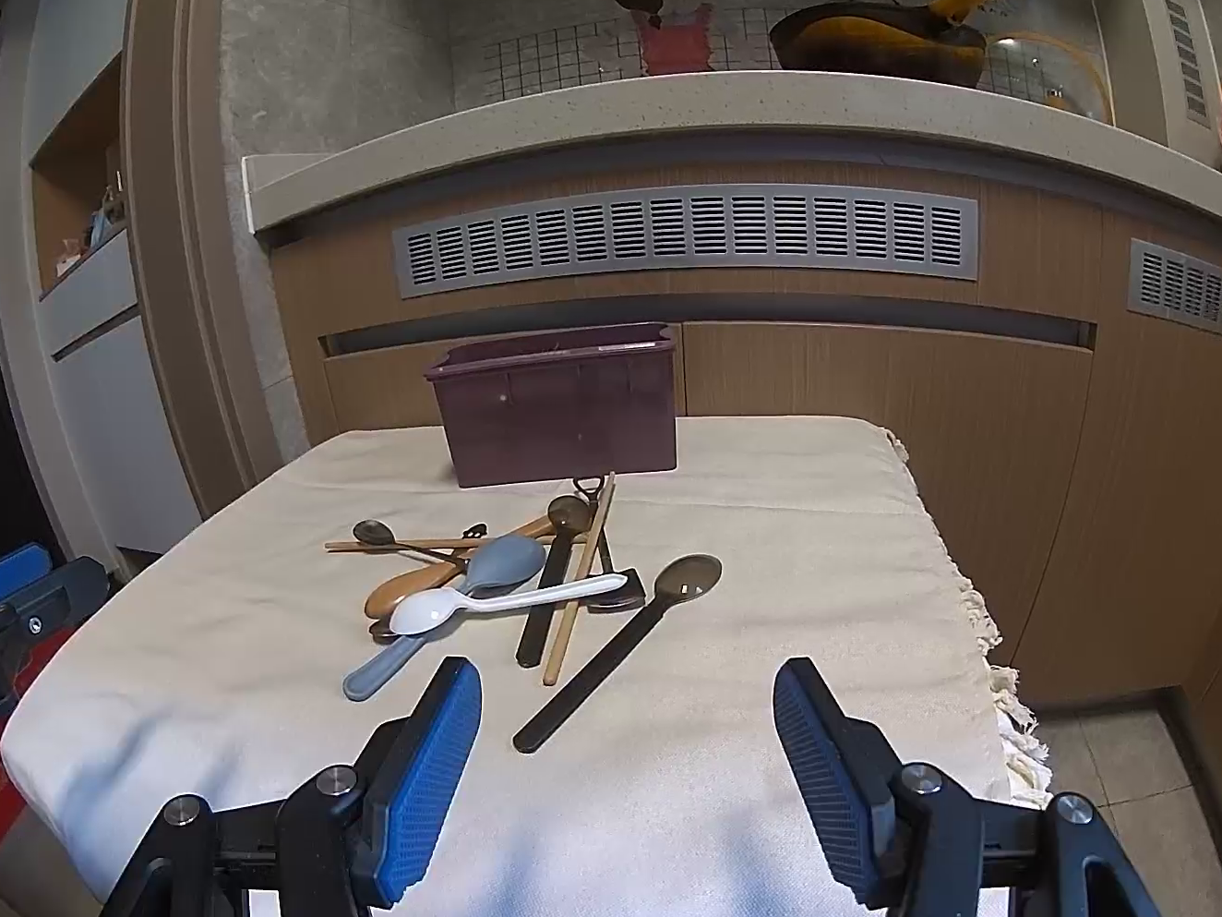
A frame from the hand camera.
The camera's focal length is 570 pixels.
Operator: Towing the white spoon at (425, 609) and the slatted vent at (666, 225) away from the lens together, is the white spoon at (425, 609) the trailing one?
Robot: Yes
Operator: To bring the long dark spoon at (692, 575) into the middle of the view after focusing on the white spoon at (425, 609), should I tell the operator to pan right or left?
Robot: Right
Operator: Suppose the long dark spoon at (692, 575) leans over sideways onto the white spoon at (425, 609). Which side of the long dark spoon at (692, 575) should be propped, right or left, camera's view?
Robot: Left
